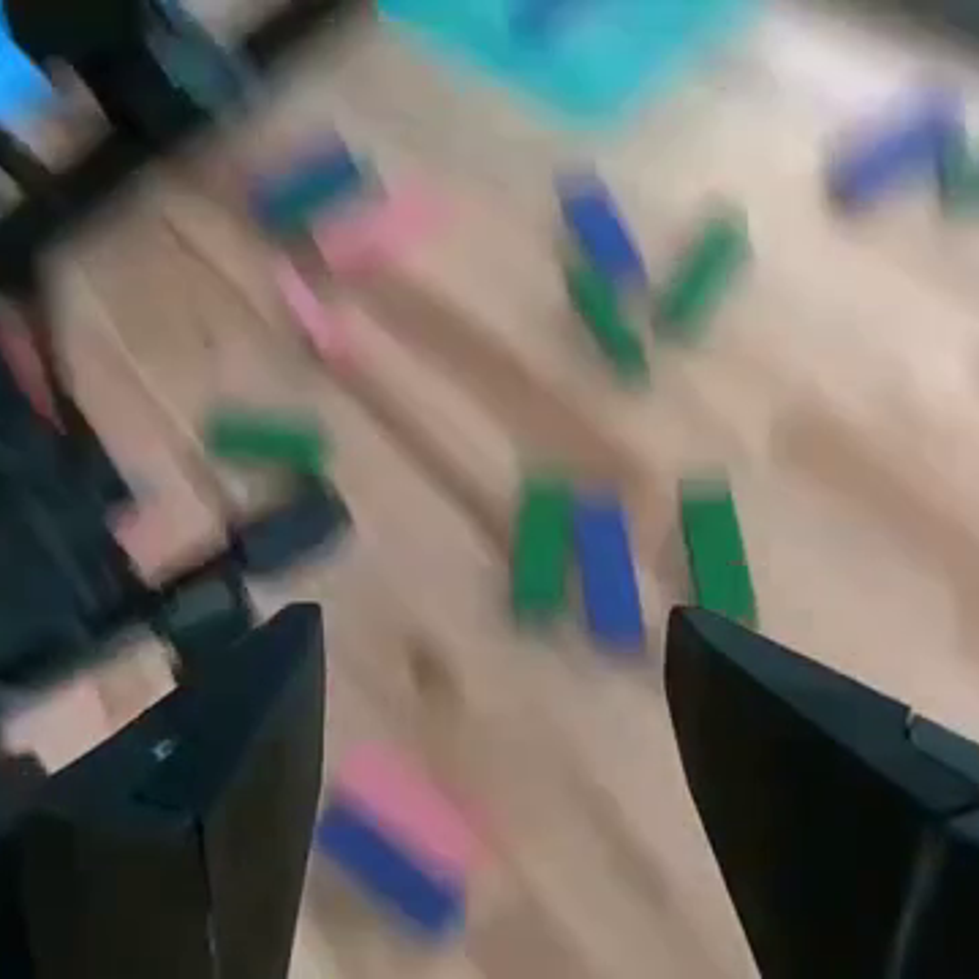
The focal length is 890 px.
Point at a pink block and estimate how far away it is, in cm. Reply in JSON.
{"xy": [387, 789], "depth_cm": 41.2}
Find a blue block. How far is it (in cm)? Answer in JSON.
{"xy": [599, 520], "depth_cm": 43.3}
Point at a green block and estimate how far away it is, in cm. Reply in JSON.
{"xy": [708, 504], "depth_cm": 42.1}
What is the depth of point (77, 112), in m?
0.703
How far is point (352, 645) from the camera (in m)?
0.451
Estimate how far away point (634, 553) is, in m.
0.432
